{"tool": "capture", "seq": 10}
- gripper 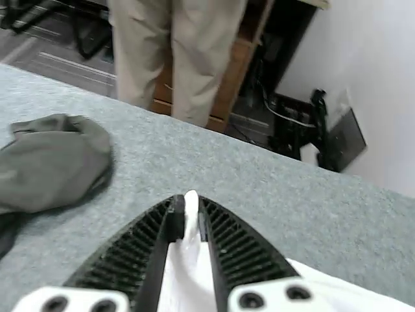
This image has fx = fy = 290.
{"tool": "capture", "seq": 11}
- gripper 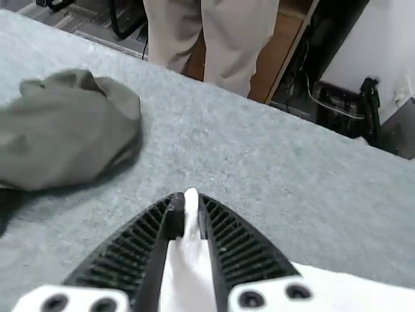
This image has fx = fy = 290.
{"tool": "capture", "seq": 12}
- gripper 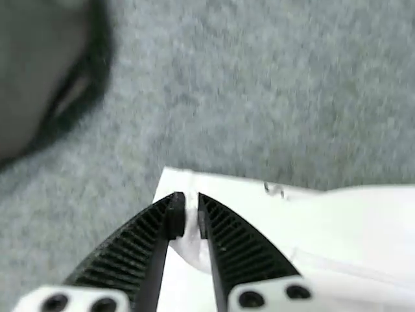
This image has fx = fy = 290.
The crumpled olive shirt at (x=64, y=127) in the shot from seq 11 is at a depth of 0.317 m.
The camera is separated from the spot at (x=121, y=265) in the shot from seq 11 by 0.088 m.
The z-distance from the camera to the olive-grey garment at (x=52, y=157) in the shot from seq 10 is 0.437 m.
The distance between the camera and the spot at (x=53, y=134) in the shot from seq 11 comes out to 0.310 m.
